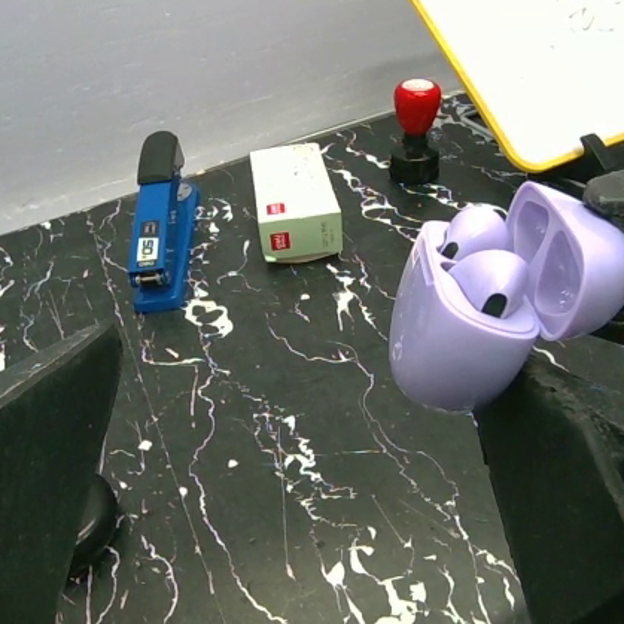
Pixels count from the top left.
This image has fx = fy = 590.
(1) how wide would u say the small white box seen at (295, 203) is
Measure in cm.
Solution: about 5.3 centimetres
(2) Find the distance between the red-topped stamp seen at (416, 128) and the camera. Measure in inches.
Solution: about 17.8 inches
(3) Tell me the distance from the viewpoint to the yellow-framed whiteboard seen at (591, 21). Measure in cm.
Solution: about 49.0 centimetres
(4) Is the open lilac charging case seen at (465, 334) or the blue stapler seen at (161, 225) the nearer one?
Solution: the open lilac charging case
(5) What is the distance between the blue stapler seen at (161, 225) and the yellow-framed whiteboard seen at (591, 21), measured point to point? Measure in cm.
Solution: about 39.9 centimetres
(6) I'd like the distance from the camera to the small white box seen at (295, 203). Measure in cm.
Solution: about 39.9 centimetres
